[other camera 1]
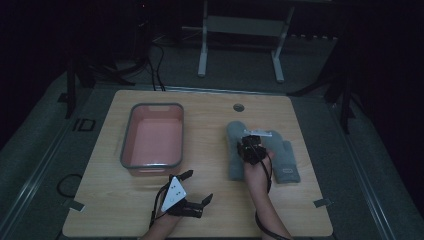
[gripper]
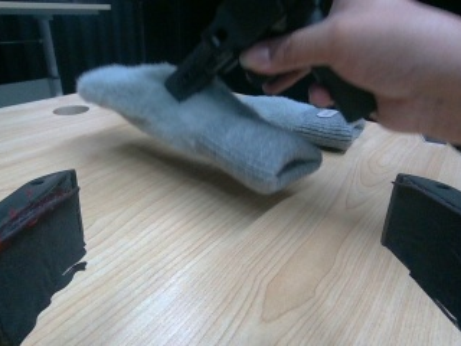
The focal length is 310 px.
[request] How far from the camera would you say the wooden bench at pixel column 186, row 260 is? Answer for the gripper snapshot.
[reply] 0.186 metres.
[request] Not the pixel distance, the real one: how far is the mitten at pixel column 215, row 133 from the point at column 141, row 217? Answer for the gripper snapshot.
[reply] 0.080 metres.
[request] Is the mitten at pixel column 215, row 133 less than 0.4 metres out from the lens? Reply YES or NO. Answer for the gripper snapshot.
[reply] YES.
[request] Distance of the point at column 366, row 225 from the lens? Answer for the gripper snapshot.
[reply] 0.231 metres.
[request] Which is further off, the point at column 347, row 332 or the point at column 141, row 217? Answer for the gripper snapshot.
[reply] The point at column 141, row 217.
